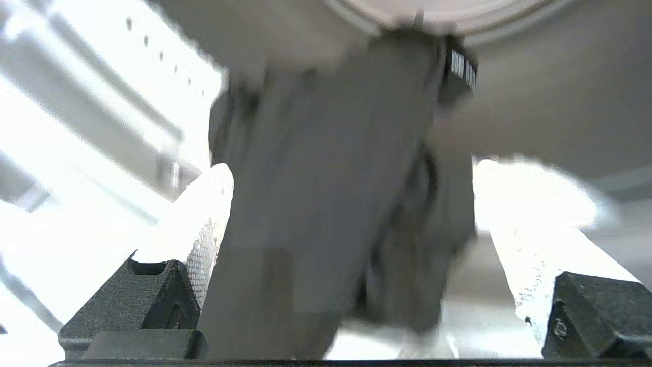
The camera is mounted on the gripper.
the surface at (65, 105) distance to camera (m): 0.19
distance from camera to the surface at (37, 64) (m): 0.18
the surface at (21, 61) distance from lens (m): 0.18
